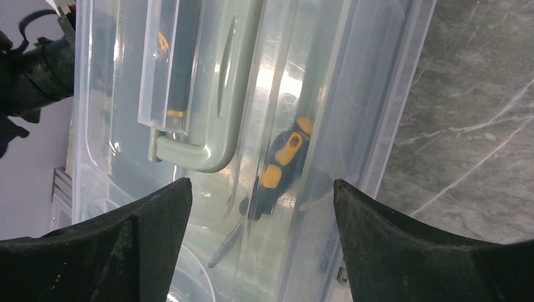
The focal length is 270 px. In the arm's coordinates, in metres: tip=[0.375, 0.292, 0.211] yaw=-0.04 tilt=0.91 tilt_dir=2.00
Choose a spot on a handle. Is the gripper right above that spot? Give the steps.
Handle: pixel (206, 157)
Spot straight below the gripper: (352, 152)
Error right in the image ≈ -0.023 m
Error up in the image ≈ 0.015 m
Image right, in the arm's axes = (cos(yaw), sin(yaw)) = (cos(-0.04), sin(-0.04)) = (0.999, -0.040)
Image up, in the arm's axes = (-sin(yaw), cos(yaw)) = (0.040, 0.999)
Move = error right · image right + error up · image up = -0.023 · (0.999, -0.040) + 0.015 · (0.040, 0.999) = (-0.022, 0.016) m
Goal = tip + move = (0.375, 0.292) + (-0.022, 0.016) = (0.353, 0.308) m
Distance to move = √((-0.022)² + 0.016²) = 0.027 m
Lined up (within 0.02 m)? 0.027 ≥ 0.02, so no
